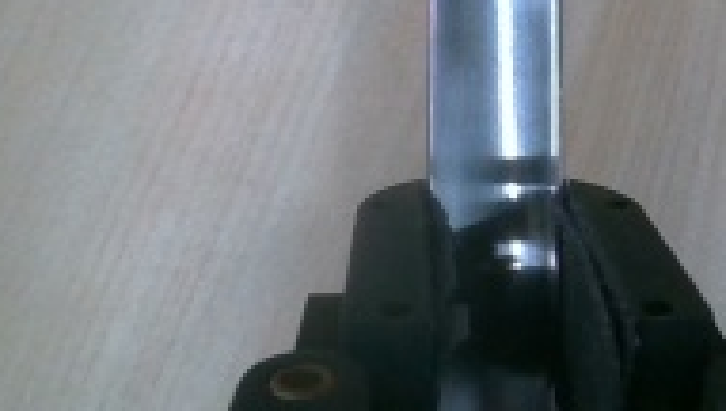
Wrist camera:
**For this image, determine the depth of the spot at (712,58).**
approximately 12.1 centimeters

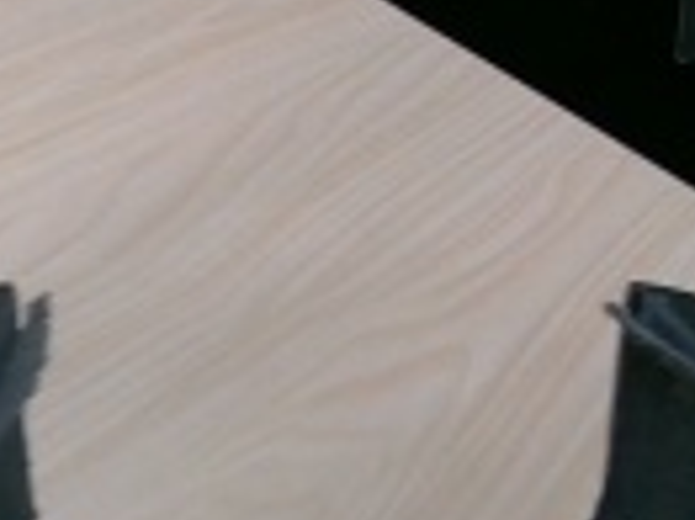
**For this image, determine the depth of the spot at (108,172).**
approximately 41.5 centimeters

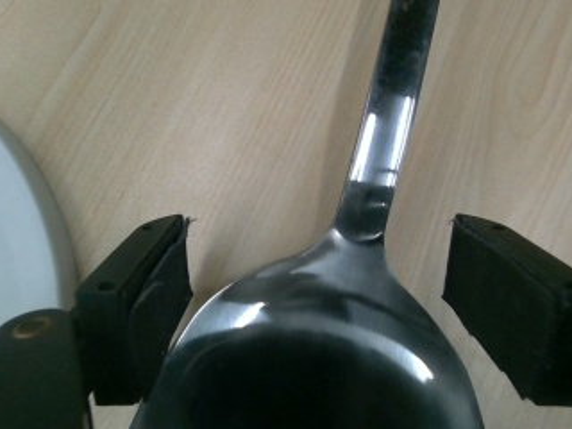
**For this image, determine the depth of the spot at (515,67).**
approximately 14.9 centimeters

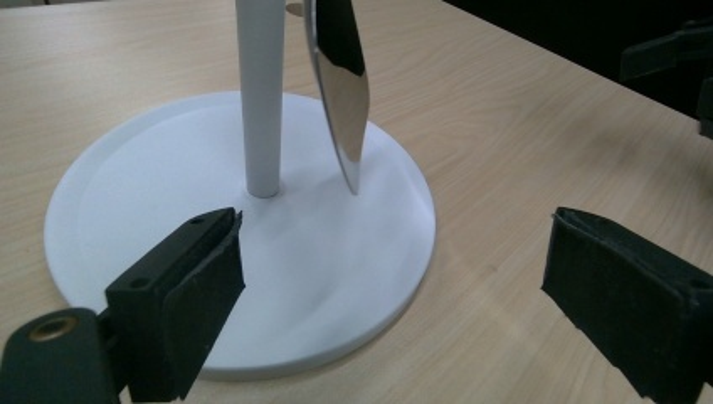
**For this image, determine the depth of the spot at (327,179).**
approximately 23.1 centimeters

